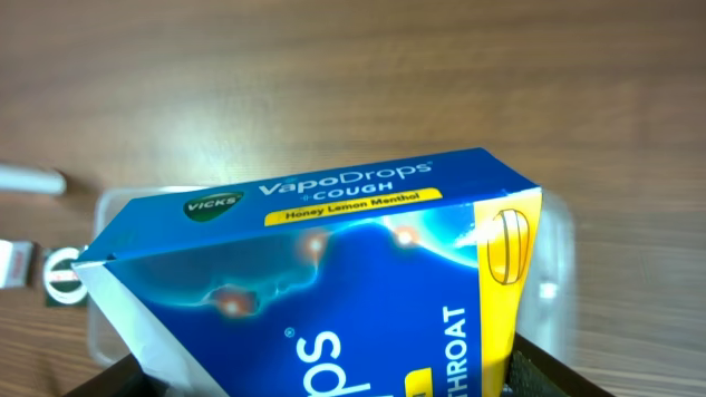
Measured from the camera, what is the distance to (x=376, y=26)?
332mm

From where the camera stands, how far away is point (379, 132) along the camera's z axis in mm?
324

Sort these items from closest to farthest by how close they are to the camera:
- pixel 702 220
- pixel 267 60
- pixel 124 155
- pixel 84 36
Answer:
pixel 702 220 < pixel 267 60 < pixel 124 155 < pixel 84 36

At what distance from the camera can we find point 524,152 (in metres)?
0.295

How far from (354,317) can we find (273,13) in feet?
1.206

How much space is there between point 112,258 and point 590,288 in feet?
1.036

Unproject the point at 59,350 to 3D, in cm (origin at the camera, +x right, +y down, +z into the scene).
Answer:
(-31.7, 16.4, 38.4)

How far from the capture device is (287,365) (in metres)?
0.065

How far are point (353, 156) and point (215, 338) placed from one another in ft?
0.899

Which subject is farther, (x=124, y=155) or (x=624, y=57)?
(x=124, y=155)

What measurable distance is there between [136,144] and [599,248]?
444 mm

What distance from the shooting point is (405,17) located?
0.327 meters

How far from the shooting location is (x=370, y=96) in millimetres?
328

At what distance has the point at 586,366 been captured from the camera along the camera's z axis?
273mm

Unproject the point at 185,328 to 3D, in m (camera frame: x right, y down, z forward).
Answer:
(-0.028, 0.022, 0.060)

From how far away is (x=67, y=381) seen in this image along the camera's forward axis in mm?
378

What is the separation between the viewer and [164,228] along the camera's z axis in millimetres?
62

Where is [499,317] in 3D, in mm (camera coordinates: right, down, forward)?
(27, 22, 67)

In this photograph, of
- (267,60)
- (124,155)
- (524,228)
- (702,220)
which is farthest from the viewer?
(124,155)

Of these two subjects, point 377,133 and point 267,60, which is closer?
point 377,133

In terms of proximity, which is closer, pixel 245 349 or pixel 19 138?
pixel 245 349

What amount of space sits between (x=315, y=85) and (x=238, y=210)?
298 millimetres

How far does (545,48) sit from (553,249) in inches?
6.46
